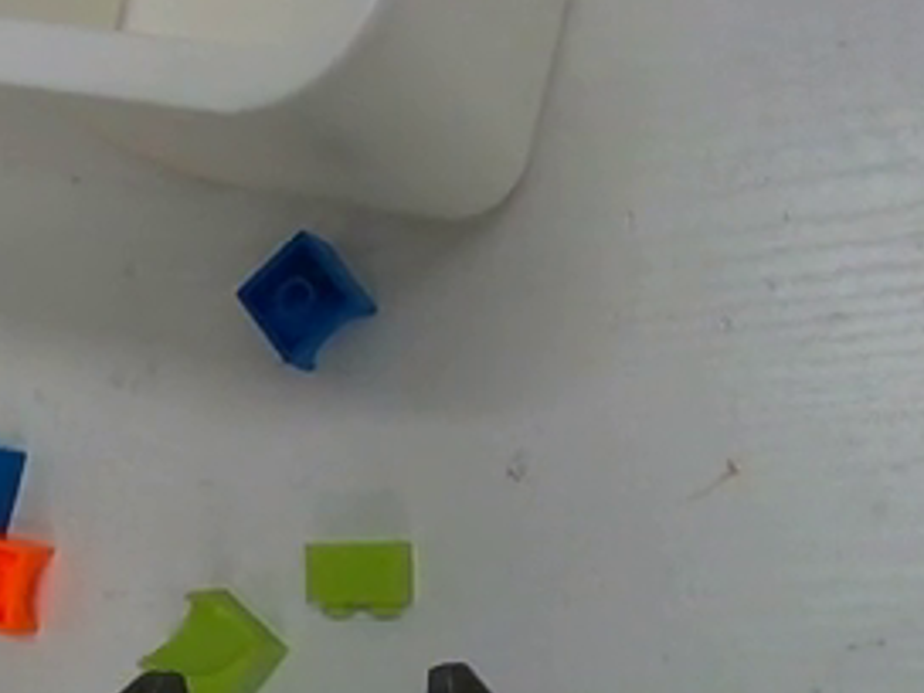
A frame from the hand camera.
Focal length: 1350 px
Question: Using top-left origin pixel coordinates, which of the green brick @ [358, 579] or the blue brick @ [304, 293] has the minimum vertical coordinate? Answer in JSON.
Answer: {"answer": "the blue brick"}

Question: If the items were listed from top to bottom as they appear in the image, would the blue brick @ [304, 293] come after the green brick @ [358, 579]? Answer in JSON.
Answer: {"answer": "no"}

